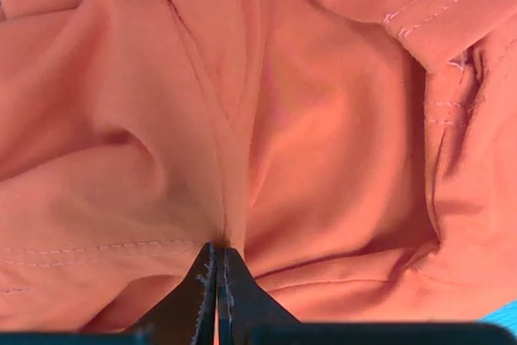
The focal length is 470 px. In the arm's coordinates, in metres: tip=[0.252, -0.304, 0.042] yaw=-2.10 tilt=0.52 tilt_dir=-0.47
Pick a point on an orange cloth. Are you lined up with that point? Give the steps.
Orange cloth: at (357, 96)
Spot straight below the gripper: (220, 253)
Error right in the image ≈ 0.045 m
Error up in the image ≈ 0.046 m
Image right, in the arm's axes = (cos(yaw), sin(yaw)) = (cos(-2.10), sin(-2.10)) = (-0.505, -0.863)
Image up, in the arm's axes = (-sin(yaw), cos(yaw)) = (0.863, -0.505)
Move = error right × image right + error up × image up = 0.045 × (-0.505, -0.863) + 0.046 × (0.863, -0.505) = (0.017, -0.062) m
New position = tip + move = (0.252, -0.304) + (0.017, -0.062) = (0.269, -0.366) m
Length of the move = √(0.017² + (-0.062)²) = 0.064 m
Lined up (within 0.02 m)? 0.064 ≥ 0.02, so no
